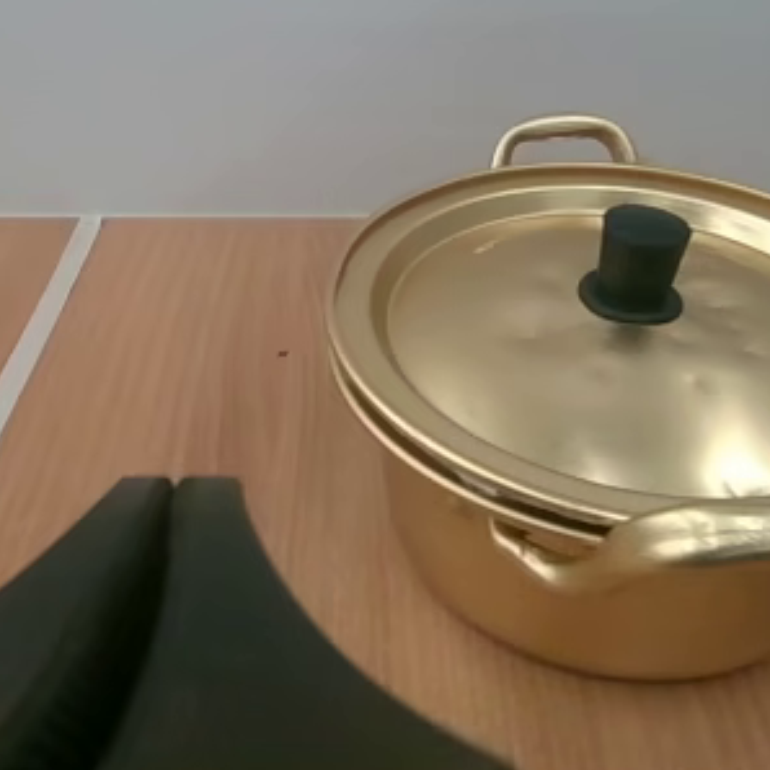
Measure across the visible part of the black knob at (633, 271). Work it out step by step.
True size ≈ 3.1 cm
Edges: (627, 320), (642, 205)
Apparent size = sqrt((642 - 627)^2 + (320 - 205)^2) = 116 px
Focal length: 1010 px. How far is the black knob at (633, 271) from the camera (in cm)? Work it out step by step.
Depth = focal length * true size / apparent size = 1010 * 3.1 / 116 = 27.0 cm
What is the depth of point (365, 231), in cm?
31.5
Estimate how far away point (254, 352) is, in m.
0.40
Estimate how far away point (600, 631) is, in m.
0.24
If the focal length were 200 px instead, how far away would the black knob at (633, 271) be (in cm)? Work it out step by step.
Depth = focal length * true size / apparent size = 200 * 3.1 / 116 = 5.3 cm
